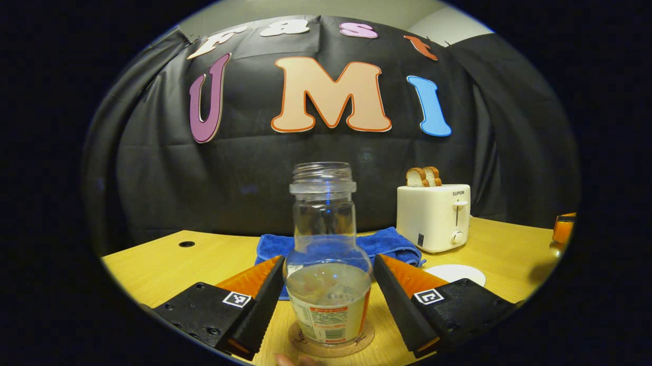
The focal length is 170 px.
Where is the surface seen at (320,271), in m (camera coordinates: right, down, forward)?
(-0.004, 0.067, 0.098)

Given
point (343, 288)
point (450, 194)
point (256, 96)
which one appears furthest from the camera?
point (256, 96)

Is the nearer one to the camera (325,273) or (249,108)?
(325,273)

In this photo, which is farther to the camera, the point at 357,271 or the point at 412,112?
the point at 412,112

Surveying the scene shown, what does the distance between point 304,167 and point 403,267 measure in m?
0.12

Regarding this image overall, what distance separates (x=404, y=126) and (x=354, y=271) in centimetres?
54.8

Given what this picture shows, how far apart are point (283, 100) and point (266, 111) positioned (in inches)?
2.63

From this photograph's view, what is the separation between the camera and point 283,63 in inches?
17.27

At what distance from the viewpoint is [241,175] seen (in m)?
0.48

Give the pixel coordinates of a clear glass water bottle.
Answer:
[326, 265]

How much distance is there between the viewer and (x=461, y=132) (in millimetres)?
515

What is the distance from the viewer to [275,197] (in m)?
0.50

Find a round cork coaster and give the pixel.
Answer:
(334, 351)

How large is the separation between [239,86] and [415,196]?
66.2cm

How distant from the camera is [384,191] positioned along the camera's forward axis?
51.7cm

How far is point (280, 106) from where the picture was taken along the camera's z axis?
459 mm

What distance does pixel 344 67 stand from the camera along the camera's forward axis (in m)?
0.46

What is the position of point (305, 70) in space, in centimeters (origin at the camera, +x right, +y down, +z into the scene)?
(-7.1, -42.9, 44.7)

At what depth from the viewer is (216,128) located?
39.5cm
